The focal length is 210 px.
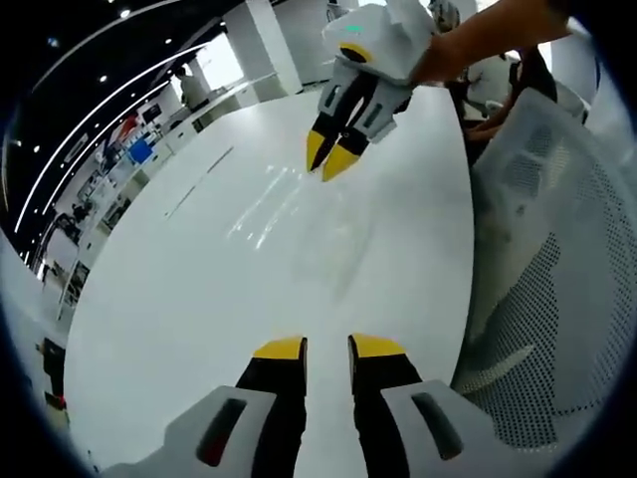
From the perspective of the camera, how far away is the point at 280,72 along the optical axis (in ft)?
10.311

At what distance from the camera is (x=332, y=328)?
7.20 inches

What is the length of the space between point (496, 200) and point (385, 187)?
6.04 inches

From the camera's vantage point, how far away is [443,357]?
0.454ft

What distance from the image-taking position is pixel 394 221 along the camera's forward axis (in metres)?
0.235

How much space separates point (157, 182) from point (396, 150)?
88.5 cm

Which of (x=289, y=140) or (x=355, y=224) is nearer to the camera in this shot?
(x=355, y=224)

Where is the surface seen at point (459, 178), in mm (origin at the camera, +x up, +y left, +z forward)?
(88, -192, 248)

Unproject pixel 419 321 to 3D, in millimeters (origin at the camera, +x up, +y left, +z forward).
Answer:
(-71, -84, 164)

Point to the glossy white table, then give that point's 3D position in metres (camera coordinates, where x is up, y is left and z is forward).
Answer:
[199,299], at (-0.079, 0.169, 0.241)

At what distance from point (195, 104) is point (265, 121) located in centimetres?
350.6

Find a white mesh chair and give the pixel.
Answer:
(557, 299)

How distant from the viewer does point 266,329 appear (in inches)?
7.76

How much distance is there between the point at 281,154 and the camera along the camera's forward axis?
407 millimetres

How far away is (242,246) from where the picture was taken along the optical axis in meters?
0.276

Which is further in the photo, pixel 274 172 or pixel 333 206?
pixel 274 172

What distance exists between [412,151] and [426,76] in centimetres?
17.6

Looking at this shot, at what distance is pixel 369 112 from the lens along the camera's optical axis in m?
0.166

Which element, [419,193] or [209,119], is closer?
[419,193]
